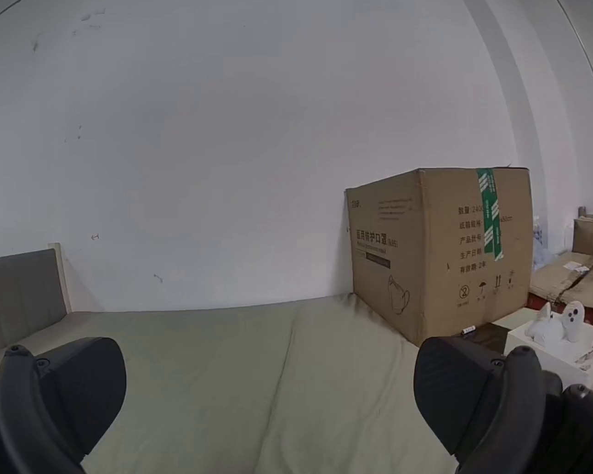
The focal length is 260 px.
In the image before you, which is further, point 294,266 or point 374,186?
point 294,266

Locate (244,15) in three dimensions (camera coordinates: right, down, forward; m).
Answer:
(-0.255, -1.222, 1.067)

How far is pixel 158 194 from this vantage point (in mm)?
1086

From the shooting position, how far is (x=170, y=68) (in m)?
1.036

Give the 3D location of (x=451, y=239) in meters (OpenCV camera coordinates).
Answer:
(0.430, 0.012, 0.645)

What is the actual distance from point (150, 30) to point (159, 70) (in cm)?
32.8

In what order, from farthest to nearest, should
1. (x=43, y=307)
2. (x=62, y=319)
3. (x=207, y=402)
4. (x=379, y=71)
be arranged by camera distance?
(x=379, y=71) > (x=62, y=319) > (x=43, y=307) > (x=207, y=402)

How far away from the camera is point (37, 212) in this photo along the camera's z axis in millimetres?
962

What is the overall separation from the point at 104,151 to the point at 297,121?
3.250ft

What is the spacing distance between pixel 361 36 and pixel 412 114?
0.533 meters

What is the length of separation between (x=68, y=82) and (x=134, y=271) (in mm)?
1210

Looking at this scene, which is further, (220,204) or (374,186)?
(220,204)

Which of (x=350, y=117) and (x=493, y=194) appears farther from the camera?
(x=350, y=117)

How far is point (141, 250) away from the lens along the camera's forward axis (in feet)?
3.577

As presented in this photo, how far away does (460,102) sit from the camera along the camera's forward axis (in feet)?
4.135

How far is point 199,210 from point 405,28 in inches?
64.44

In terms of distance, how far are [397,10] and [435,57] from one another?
0.396m

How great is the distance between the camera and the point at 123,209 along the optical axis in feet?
3.480

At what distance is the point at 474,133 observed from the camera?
1.289 metres

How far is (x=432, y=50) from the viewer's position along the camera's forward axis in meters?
1.214

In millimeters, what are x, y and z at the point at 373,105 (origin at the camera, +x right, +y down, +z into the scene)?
(411, -666, 1201)

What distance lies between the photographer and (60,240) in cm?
100.3

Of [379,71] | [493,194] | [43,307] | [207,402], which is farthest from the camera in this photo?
[379,71]
